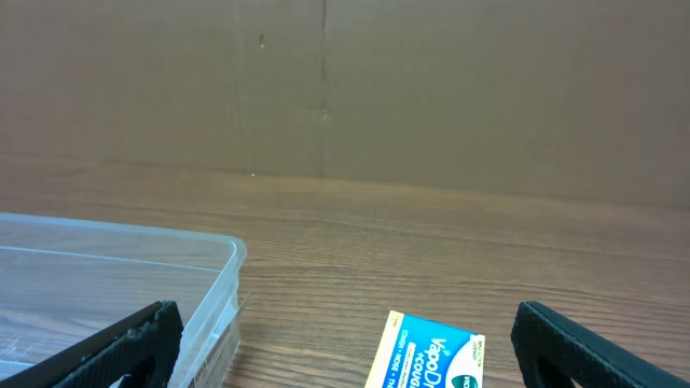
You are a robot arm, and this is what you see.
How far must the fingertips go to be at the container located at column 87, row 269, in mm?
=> 337
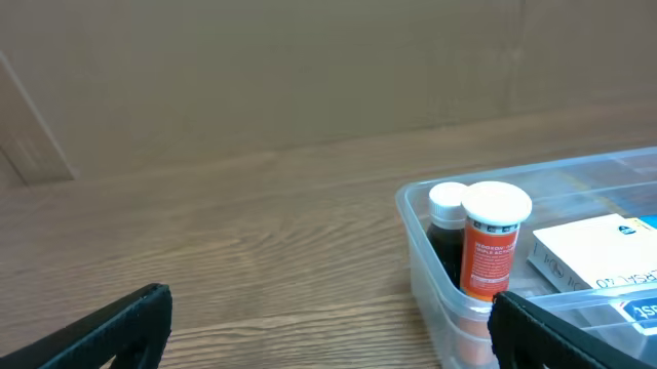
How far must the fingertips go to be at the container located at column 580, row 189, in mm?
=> 288
